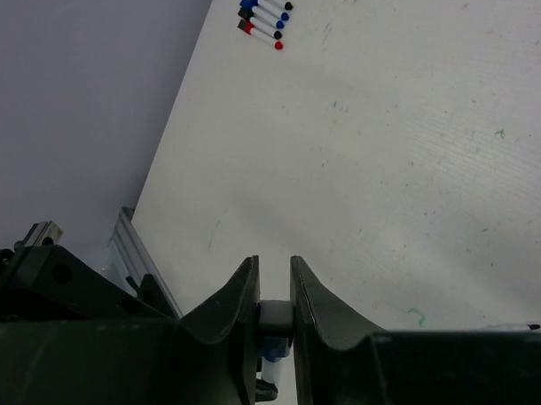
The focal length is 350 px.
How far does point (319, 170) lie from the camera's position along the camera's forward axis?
14.11 inches

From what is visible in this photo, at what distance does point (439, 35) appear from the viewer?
0.286 m

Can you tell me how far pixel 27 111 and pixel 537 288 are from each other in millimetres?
674

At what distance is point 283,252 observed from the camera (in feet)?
1.243

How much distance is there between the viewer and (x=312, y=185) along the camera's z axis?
1.189ft

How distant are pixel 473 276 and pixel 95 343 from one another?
26.4 centimetres

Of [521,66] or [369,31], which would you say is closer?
[521,66]

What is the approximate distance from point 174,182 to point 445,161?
43.6 cm

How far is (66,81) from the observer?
0.561 metres

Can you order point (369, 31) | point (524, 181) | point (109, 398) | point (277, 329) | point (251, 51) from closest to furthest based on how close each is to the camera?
point (109, 398), point (277, 329), point (524, 181), point (369, 31), point (251, 51)

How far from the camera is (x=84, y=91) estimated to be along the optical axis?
22.90 inches

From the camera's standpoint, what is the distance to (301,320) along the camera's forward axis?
0.084 metres

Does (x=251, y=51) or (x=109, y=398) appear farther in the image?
(x=251, y=51)

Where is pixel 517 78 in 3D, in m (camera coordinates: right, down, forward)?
(0.173, -0.087, 0.239)

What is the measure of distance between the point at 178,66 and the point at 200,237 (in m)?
0.339

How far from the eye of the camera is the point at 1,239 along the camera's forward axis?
0.623 metres

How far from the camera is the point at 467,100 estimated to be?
0.857 ft

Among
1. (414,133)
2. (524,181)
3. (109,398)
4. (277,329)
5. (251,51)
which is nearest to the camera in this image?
(109,398)

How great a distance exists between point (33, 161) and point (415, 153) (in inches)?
23.69

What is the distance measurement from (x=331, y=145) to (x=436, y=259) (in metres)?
0.151

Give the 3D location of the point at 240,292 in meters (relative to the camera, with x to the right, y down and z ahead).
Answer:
(-0.009, 0.026, 0.101)

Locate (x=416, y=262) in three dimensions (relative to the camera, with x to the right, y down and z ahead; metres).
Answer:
(0.115, 0.048, 0.271)

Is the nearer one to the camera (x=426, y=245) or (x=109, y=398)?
(x=109, y=398)
